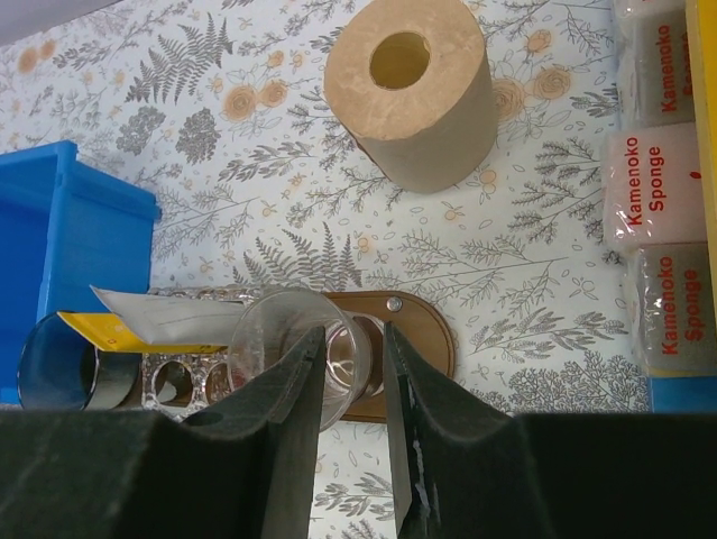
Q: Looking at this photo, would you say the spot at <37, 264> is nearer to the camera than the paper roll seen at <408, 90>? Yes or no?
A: no
